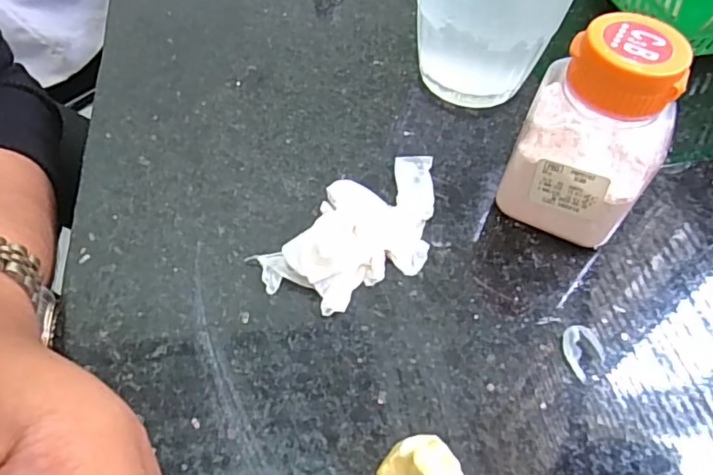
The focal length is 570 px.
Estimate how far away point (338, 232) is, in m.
0.186
